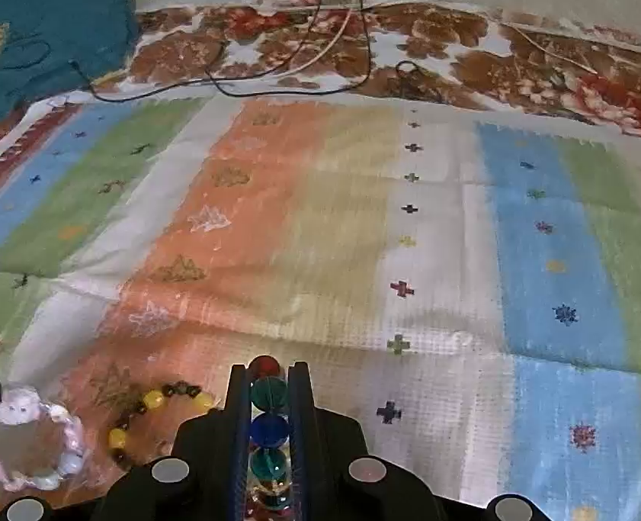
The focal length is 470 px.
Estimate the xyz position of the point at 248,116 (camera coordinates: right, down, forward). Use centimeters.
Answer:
(-9.3, -19.3, 60.1)

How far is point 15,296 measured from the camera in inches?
14.35

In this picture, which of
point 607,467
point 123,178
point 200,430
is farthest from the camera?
point 123,178

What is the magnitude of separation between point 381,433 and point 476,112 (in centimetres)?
50.0

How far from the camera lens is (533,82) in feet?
2.247

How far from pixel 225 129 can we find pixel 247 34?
1.181 ft

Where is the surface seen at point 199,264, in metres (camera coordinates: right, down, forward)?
(-0.106, 0.003, 0.401)

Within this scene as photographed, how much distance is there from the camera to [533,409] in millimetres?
285

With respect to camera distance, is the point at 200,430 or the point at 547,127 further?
the point at 547,127

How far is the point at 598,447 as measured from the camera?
26.2cm

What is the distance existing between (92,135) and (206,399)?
18.63 inches

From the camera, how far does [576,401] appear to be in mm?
287

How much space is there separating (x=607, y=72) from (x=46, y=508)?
3.021 ft

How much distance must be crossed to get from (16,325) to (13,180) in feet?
0.941

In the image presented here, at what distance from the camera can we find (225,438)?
88 millimetres

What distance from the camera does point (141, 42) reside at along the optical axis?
0.834 meters

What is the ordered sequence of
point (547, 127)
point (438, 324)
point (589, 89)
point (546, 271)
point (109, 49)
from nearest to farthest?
1. point (438, 324)
2. point (546, 271)
3. point (547, 127)
4. point (589, 89)
5. point (109, 49)

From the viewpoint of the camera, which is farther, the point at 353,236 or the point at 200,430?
the point at 353,236

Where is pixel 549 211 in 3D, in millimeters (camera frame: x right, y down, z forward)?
(244, -52, 454)

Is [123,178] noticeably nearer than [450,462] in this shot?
No

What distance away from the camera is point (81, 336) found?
33.6cm

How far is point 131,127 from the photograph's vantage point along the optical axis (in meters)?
0.601

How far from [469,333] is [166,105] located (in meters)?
0.543
